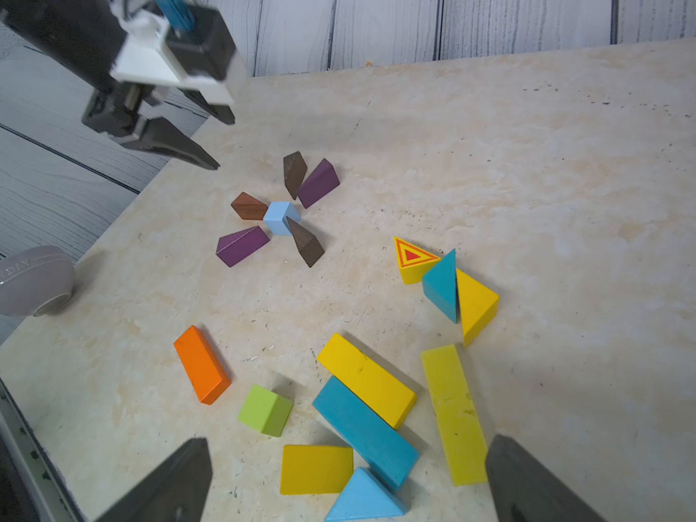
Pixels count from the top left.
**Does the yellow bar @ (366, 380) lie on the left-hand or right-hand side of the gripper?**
Looks like right.

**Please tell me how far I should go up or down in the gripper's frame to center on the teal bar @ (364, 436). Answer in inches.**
The up/down move of the end effector in its own frame that lines it up with the teal bar @ (364, 436) is 4.4 inches down.

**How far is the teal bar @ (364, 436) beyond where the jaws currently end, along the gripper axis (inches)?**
About 3.4 inches.

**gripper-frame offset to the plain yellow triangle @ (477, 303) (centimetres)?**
You'd move 9.7 centimetres right, 3.2 centimetres down and 13.5 centimetres forward.

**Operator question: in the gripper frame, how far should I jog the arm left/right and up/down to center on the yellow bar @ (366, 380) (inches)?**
To center the yellow bar @ (366, 380) on the tool axis, the gripper moves 0.4 inches right and 3.6 inches down.

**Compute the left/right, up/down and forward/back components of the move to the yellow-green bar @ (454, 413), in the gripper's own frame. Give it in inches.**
Measured from the fingertips in gripper coordinates, the yellow-green bar @ (454, 413) lies 2.9 inches right, 3.5 inches down and 3.4 inches forward.

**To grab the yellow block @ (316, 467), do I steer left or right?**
Left!

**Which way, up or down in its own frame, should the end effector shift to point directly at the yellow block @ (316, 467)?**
In the gripper's own frame, the vertical direction toward the yellow block @ (316, 467) is down.

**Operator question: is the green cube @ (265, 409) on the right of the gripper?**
No.

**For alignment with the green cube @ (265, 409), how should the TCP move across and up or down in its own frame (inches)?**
In the gripper's frame, pointing the fingers straight at the green cube @ (265, 409) calls for a shift of 2.8 inches left and 4.3 inches down.

